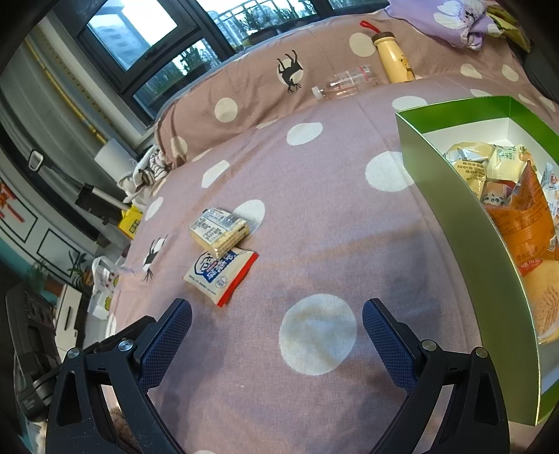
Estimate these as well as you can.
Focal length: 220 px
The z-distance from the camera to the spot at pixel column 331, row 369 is 0.137 m.
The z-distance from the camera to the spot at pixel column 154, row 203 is 0.479 m.
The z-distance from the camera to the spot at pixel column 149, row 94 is 0.897 m.
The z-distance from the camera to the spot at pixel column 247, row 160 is 0.372 m.
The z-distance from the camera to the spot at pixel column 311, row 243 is 0.214 m.
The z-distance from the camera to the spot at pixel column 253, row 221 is 0.275 m.
